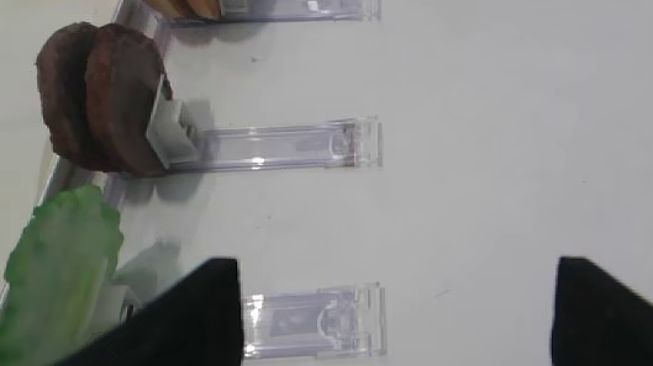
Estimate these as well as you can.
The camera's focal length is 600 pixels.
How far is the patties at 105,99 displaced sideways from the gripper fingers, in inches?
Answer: 6.0 to the left
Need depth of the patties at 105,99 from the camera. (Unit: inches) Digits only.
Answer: 12.6
